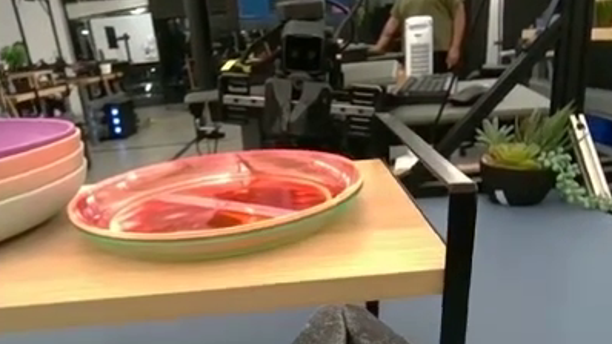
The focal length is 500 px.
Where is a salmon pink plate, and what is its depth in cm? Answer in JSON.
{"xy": [229, 203], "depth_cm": 28.3}
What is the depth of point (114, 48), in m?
4.566
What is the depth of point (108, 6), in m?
4.451
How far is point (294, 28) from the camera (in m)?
0.541
